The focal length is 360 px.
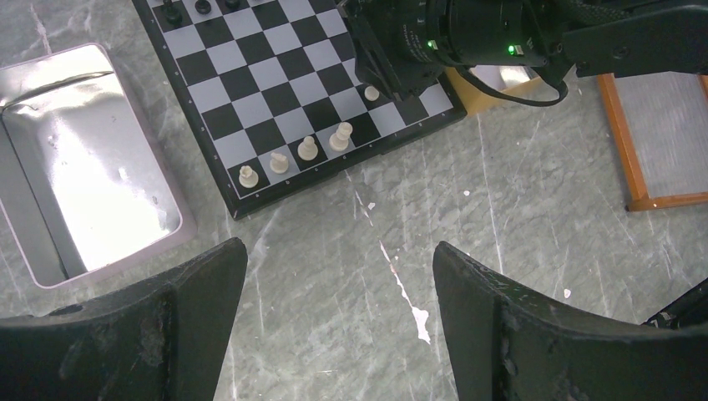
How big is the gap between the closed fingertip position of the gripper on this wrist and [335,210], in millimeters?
228

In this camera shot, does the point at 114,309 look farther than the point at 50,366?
Yes

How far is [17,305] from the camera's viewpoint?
12.08 inches

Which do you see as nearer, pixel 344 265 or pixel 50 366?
pixel 50 366

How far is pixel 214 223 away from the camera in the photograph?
0.351 meters

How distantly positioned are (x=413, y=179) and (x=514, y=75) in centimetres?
18.1

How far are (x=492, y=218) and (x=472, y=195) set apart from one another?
0.035 metres

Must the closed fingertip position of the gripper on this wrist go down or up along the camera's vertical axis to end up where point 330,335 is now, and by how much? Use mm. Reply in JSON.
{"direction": "down", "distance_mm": 111}

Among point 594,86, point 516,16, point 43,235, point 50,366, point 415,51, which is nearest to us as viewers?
point 50,366

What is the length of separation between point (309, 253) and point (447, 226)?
0.501 ft

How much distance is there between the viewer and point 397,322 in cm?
36.3

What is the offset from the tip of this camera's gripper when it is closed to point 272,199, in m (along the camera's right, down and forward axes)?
(-0.072, -0.021, 0.202)

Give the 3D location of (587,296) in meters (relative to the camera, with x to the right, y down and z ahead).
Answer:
(0.268, 0.107, 0.408)

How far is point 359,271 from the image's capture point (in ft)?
1.205

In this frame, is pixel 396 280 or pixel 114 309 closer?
pixel 114 309

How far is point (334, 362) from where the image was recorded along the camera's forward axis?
0.344 metres

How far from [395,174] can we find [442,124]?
7.8 centimetres

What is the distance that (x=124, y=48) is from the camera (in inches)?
14.66

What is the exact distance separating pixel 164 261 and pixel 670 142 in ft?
2.076

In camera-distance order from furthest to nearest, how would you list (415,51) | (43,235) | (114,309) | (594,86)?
(594,86) > (43,235) > (415,51) > (114,309)

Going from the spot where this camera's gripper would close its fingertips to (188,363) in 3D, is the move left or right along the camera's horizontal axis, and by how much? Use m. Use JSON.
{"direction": "left", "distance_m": 0.039}

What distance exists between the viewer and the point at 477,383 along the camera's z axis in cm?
9.6

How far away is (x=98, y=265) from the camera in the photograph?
32.4 centimetres

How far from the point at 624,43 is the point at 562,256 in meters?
0.320

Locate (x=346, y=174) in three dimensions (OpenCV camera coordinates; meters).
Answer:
(-0.006, -0.031, 0.388)

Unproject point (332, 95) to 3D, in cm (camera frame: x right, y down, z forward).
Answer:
(-2.2, -11.5, 38.6)

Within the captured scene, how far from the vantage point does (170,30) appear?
14.53 inches
